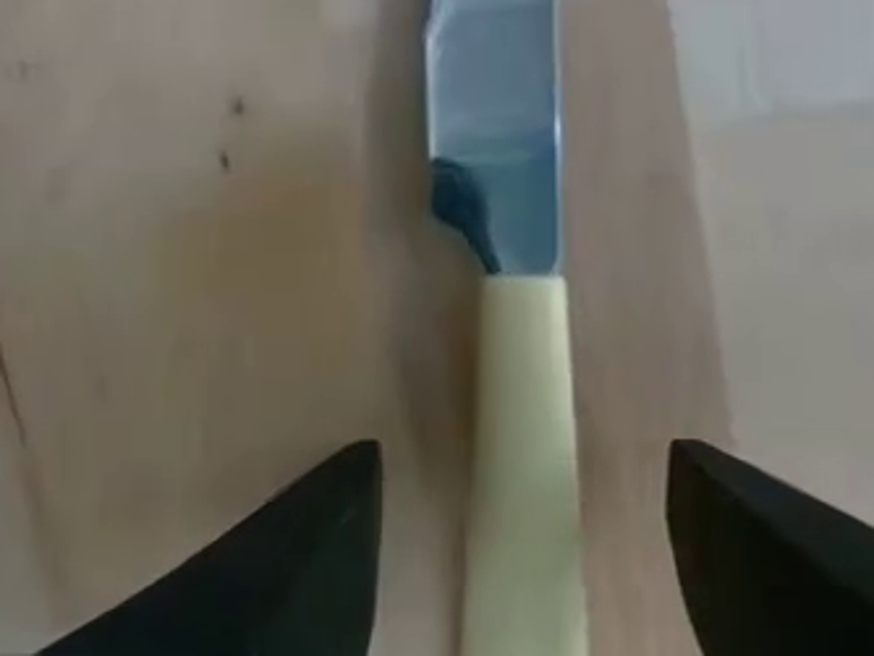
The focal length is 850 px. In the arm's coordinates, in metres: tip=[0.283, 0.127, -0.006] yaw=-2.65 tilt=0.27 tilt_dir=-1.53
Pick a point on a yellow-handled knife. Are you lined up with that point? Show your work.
Yellow-handled knife: at (519, 401)
Spot straight below the gripper: (545, 482)
Offset right in the image ≈ -0.004 m
Offset up in the image ≈ 0.011 m
Image right, in the arm's axes = (cos(yaw), sin(yaw)) = (cos(-2.65), sin(-2.65)) = (-0.882, -0.472)
Image up, in the arm's axes = (-sin(yaw), cos(yaw)) = (0.472, -0.882)
Move = offset right × image right + offset up × image up = -0.004 × (-0.882, -0.472) + 0.011 × (0.472, -0.882) = (0.009, -0.008) m
New position = tip + move = (0.283, 0.127) + (0.009, -0.008) = (0.292, 0.119) m
Length of the move = √(0.009² + (-0.008)²) = 0.012 m
Lined up (within 0.02 m)? 0.012 < 0.02, so yes
